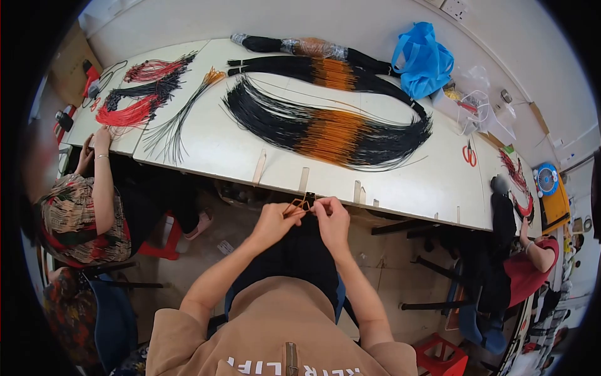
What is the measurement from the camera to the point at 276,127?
444 millimetres

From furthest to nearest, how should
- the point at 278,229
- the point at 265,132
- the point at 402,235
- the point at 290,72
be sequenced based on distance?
the point at 402,235, the point at 290,72, the point at 265,132, the point at 278,229

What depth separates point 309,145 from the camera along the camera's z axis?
1.445ft

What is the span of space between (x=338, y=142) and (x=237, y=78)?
1.243 feet

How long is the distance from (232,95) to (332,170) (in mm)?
357

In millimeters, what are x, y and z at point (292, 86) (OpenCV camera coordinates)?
(-64, -317, 499)

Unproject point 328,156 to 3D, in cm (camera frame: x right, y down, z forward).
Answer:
(3.3, -8.9, 44.4)

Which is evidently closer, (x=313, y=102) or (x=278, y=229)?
(x=278, y=229)

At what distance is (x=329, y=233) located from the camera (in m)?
0.368

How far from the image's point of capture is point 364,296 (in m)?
0.356

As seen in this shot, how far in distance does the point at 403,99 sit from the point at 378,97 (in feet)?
0.353

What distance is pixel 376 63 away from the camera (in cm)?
55.9

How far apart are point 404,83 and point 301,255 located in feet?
2.229

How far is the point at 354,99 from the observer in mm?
517

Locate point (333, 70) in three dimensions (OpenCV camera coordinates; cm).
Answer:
(5.8, -39.6, 51.6)

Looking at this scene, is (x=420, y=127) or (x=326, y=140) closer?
(x=326, y=140)

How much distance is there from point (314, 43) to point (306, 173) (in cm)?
45.7

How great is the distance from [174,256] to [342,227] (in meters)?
1.165

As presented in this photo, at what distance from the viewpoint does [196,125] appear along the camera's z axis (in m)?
0.421

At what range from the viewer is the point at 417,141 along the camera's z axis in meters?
0.511

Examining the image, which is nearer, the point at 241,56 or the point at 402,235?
the point at 241,56

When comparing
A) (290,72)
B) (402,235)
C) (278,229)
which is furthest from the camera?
(402,235)

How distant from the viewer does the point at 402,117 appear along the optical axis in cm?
53.4
